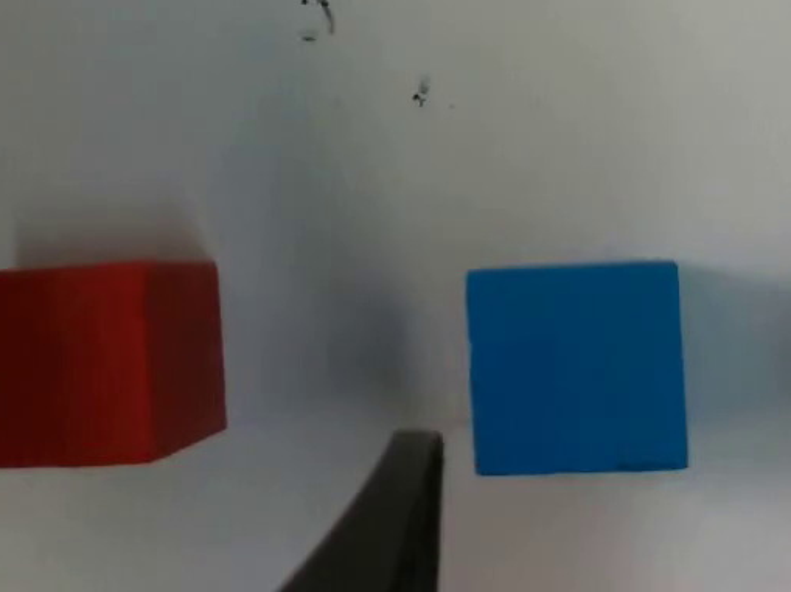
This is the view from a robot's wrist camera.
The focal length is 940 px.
To get to the red cube located at (104, 373), must the blue cube located at (575, 344) move right or left in the picture?
A. left
B. right
Answer:
A. left
Quick one: the blue cube located at (575, 344) narrower than 4.6 in?
A. No
B. Yes
Answer:
B. Yes
